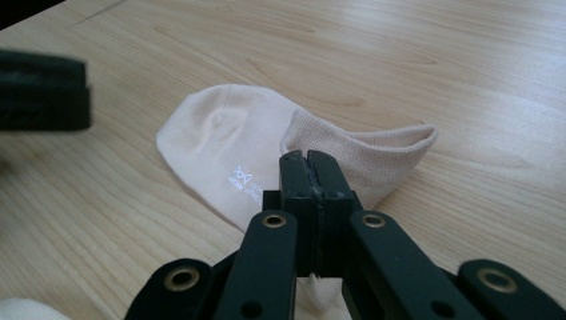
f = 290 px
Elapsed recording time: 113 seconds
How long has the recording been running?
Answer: The recording has been running for 113 seconds.
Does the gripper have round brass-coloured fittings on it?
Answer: yes, it does
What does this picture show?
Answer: A black gripper is in front of a pale peach sock lying on a light wood-grain surface.
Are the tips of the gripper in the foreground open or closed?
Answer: closed together
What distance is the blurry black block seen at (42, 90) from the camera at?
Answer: 5.1 in.
